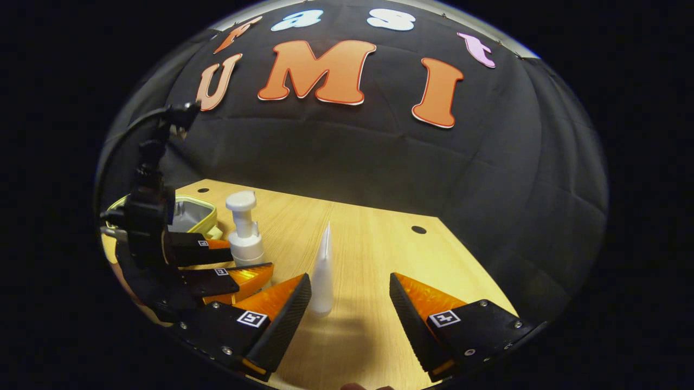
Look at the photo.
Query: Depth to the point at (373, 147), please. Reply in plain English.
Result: Approximately 53.2 centimetres.
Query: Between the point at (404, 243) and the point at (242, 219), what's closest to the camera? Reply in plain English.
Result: The point at (242, 219) is the nearer one.
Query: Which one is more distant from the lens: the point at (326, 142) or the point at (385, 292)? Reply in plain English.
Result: Looks like the point at (326, 142).
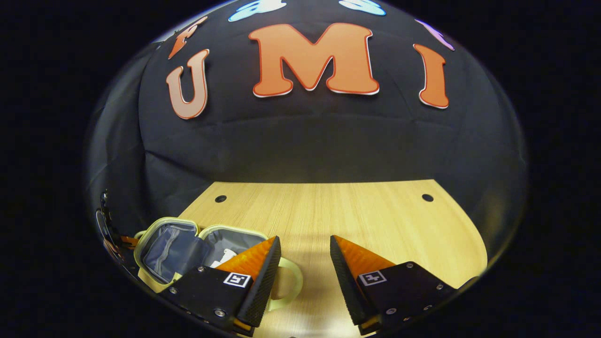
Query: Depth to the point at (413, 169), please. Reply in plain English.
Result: Approximately 50.9 centimetres.
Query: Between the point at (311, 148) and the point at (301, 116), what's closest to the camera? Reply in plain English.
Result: The point at (301, 116) is the nearer one.
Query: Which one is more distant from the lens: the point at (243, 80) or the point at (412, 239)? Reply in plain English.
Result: Looks like the point at (243, 80).
